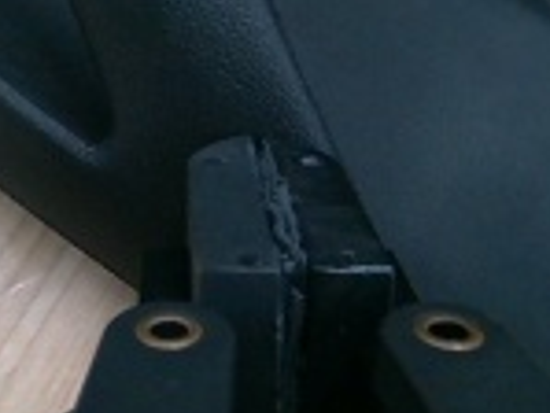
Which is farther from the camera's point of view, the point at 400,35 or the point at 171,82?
the point at 400,35

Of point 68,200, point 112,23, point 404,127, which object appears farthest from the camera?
point 404,127

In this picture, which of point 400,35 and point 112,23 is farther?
point 400,35

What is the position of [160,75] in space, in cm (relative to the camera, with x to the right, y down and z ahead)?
(-1.4, -1.6, 9.7)

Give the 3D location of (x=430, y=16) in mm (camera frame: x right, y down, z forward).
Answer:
(33, -41, 177)

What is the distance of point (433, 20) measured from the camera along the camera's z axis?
178 mm

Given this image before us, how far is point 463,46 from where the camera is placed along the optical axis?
0.587ft

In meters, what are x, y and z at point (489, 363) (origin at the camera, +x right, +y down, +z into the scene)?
(0.018, 0.014, 0.073)

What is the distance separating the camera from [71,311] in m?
0.131

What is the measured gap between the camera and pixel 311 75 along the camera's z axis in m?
0.160

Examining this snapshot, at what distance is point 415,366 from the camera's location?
72mm

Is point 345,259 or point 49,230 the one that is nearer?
point 345,259

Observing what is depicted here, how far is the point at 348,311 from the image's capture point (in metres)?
0.082

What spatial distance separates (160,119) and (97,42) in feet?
0.041

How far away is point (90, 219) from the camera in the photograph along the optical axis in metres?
0.121

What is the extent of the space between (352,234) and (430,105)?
0.299 feet

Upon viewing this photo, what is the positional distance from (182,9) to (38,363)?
0.065 metres

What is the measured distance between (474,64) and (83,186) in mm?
103

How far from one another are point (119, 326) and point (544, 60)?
5.62 inches

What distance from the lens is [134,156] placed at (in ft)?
0.339

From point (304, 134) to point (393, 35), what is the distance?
7.8 cm

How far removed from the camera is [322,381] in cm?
8.4

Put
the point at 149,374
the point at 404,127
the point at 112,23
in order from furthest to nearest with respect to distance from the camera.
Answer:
the point at 404,127 > the point at 112,23 > the point at 149,374
